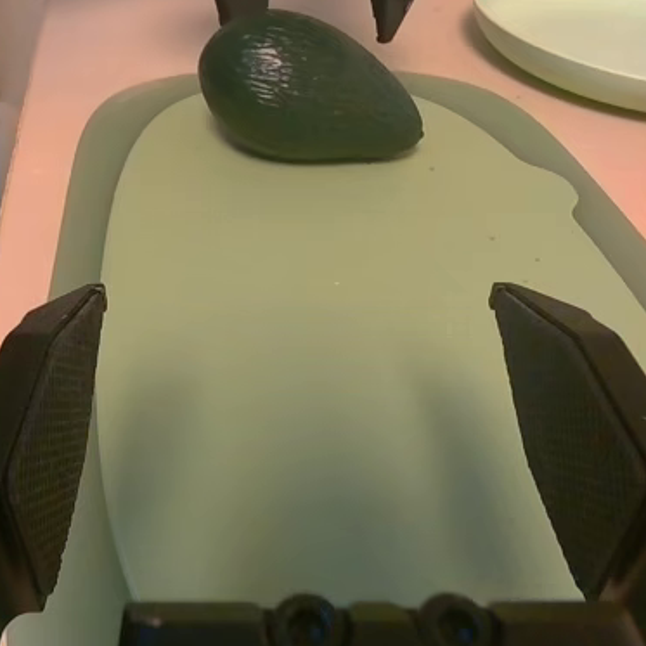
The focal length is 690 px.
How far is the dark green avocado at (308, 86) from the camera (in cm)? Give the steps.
True size ~ 8.6 cm
Edge pixels: (201, 86), (402, 86)
Size in pixels = 402 - 201 = 201 px
Distance from the camera = focal length * true size / size in pixels = 690 * 8.6 / 201 = 29.5 cm
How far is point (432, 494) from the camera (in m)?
0.185
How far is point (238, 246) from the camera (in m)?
0.259
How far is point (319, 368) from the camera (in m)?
0.217
